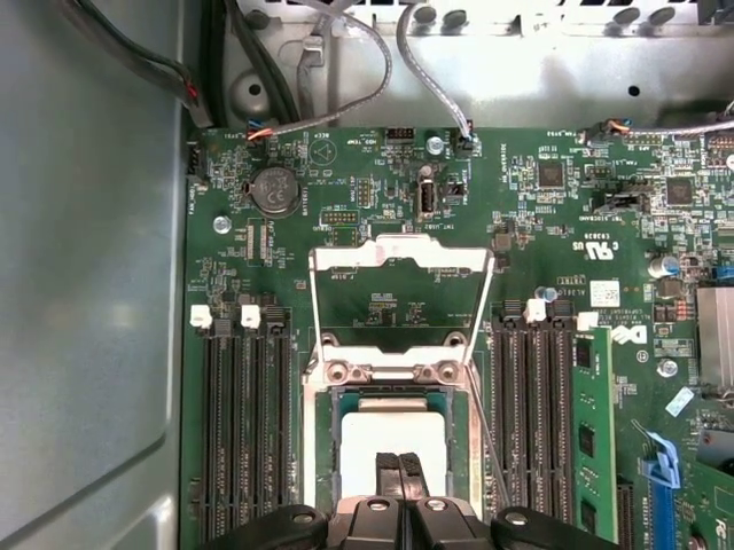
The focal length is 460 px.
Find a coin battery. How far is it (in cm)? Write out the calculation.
Pixel: (276, 190)
Opposite edges: (266, 167), (283, 217)
Apparent size = √((283 − 266)² + (217 − 167)²) = 53 px
Physical size ≈ 2.3 cm
Depth = focal length × physical size / apparent size = 460 × 2.3 / 53 = 20.0 cm
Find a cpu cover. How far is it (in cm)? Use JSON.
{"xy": [401, 245], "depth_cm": 14.2}
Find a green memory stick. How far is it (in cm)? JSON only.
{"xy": [587, 435], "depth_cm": 17.7}
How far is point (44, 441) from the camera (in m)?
0.12
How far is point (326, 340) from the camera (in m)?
0.20
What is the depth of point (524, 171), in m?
0.20
